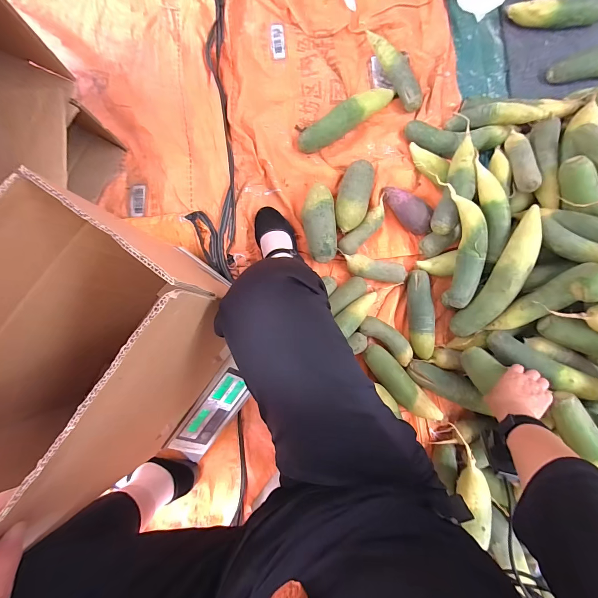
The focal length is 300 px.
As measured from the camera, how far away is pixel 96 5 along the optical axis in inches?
32.04

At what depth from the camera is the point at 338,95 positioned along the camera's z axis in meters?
0.76

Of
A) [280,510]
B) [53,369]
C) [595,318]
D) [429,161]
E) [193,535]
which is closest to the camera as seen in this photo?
[280,510]

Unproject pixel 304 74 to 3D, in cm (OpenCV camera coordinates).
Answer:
(1.6, -58.4, 78.3)

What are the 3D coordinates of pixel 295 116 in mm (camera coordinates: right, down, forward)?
(-7, -461, 759)

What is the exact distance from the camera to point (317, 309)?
30.6 cm

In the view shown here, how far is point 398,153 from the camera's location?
0.76m

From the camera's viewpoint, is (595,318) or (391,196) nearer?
(595,318)

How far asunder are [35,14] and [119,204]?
56.1 centimetres

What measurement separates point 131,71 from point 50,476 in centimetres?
91.2

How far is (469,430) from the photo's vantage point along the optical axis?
2.133 feet

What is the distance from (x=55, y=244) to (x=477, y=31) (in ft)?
3.46

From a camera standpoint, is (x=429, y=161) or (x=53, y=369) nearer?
(x=53, y=369)

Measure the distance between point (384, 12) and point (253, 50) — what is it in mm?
363

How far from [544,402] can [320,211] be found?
550 millimetres

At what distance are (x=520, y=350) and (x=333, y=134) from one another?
2.117 feet

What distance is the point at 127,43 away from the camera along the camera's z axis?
0.79m

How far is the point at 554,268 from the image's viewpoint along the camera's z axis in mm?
619

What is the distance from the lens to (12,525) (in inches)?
10.18

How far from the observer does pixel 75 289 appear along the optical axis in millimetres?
407

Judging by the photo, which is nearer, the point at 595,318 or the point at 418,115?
the point at 595,318

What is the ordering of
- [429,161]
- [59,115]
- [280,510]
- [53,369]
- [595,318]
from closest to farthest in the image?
[280,510]
[53,369]
[595,318]
[59,115]
[429,161]

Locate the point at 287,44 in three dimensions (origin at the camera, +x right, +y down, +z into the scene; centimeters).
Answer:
(-2.8, -65.4, 77.4)
